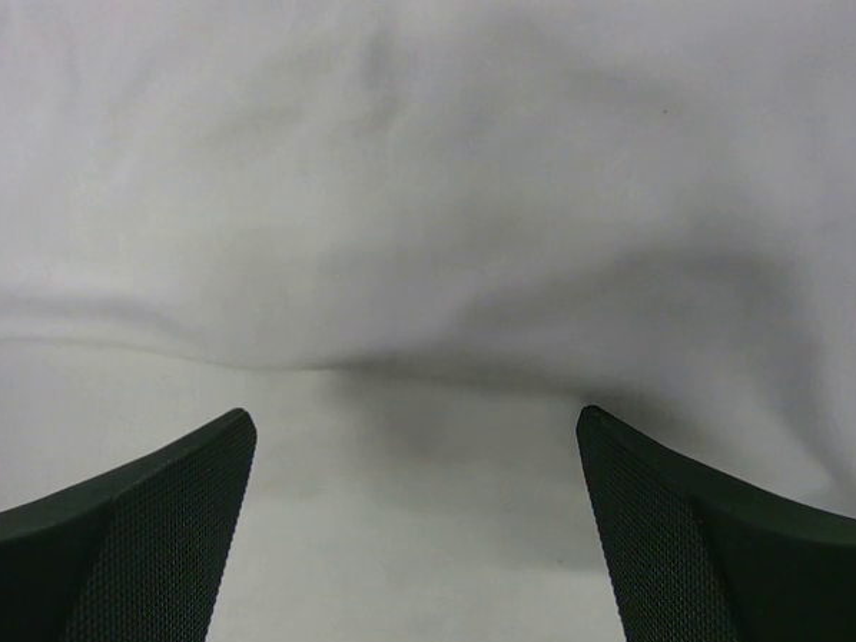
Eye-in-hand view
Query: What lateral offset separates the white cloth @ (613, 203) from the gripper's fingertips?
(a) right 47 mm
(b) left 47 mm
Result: (a) right 47 mm
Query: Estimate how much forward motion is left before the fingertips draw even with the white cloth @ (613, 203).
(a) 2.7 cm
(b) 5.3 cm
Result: (a) 2.7 cm
